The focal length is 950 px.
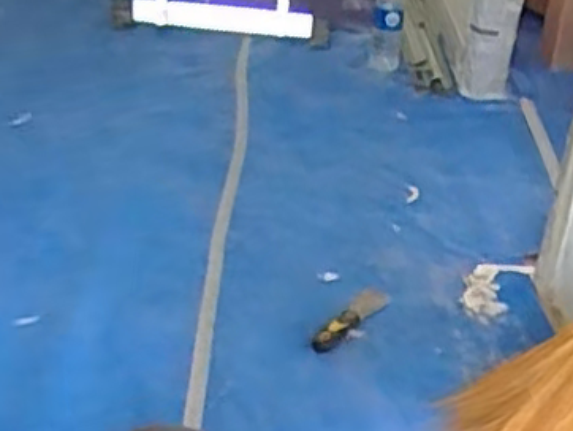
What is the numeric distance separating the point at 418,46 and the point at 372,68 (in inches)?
10.27

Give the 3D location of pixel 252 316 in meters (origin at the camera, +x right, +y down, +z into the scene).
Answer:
(-0.052, 0.159, 1.512)

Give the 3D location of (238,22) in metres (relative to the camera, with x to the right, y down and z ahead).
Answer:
(-0.129, -0.522, 2.560)

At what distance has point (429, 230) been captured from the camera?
1.78m

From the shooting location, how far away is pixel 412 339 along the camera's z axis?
1.47 meters

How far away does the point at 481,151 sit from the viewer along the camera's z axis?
2042 mm

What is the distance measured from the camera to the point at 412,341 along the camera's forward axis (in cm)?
145.9

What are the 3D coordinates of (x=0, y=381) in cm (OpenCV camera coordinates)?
(-40.0, 23.2, 137.1)

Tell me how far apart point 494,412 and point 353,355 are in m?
0.23

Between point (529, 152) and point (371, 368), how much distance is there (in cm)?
78.4

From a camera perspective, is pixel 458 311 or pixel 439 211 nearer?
pixel 458 311

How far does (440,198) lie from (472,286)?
31.1 centimetres

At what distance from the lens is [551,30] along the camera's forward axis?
2397 millimetres

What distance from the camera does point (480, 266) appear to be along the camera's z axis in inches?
65.82

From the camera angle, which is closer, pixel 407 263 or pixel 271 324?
pixel 271 324

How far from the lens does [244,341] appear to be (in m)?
1.45

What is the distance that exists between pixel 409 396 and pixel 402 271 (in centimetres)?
37.6

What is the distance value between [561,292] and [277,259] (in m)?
0.48

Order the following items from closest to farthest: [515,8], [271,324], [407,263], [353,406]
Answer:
[353,406] → [271,324] → [407,263] → [515,8]

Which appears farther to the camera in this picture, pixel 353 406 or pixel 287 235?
pixel 287 235

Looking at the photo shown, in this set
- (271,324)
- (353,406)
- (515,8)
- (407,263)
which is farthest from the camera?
(515,8)

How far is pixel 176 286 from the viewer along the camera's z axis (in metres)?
1.57

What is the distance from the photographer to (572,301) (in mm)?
1520
